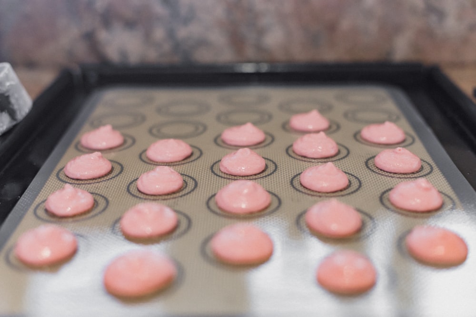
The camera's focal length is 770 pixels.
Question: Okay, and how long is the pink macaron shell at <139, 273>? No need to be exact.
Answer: 38mm

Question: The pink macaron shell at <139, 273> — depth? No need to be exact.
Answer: 394mm

